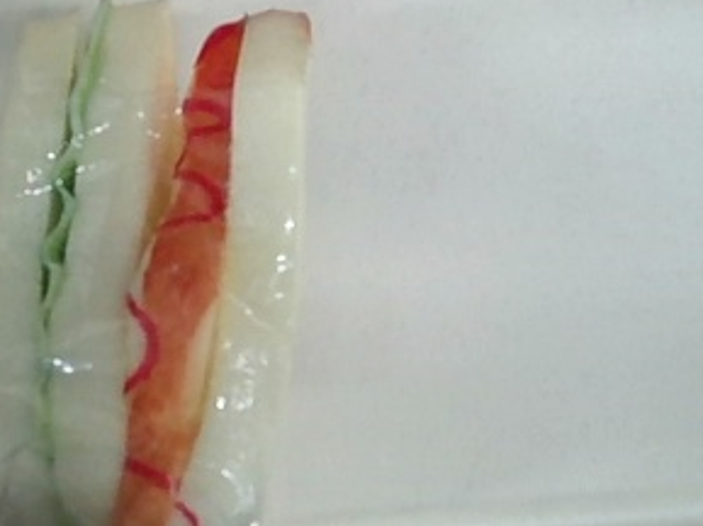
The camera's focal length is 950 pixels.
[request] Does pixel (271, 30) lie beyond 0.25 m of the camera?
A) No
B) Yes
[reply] A)
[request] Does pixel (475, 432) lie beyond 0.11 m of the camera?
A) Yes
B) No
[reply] A)
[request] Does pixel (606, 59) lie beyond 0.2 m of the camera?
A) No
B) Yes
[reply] B)
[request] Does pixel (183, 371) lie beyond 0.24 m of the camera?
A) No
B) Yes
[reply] A)
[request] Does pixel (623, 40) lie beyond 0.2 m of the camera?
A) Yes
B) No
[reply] A)
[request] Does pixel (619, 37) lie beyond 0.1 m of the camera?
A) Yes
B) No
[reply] A)
